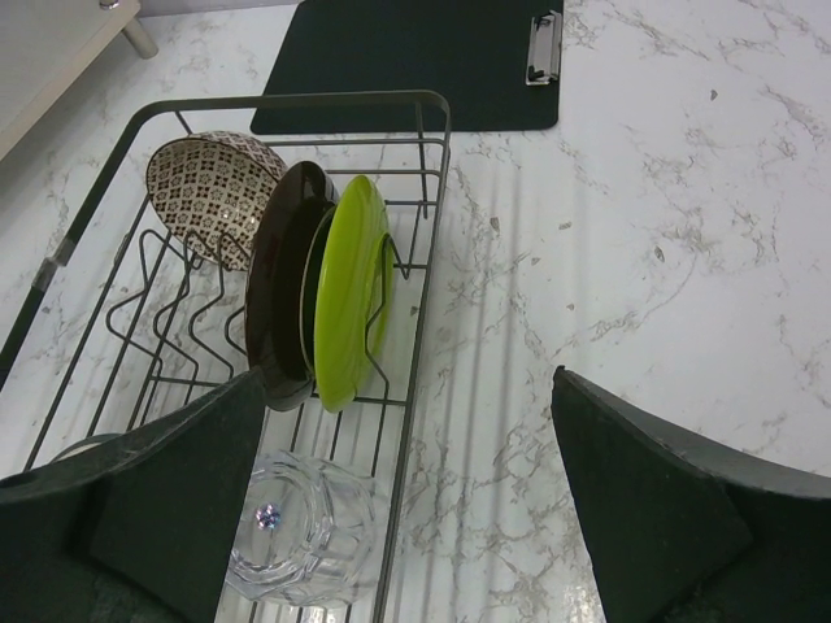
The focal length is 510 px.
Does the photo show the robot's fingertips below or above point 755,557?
The robot's fingertips appear above point 755,557 in the photo.
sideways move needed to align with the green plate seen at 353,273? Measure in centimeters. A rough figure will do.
Roughly 3 cm left for the green plate seen at 353,273.
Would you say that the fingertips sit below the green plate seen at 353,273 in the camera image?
Yes.
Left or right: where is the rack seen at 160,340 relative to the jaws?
I'm going with left.
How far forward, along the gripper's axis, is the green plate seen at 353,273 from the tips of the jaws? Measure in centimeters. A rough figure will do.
Roughly 11 cm.
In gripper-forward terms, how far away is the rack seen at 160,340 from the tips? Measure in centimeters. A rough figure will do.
About 18 cm along the axis.
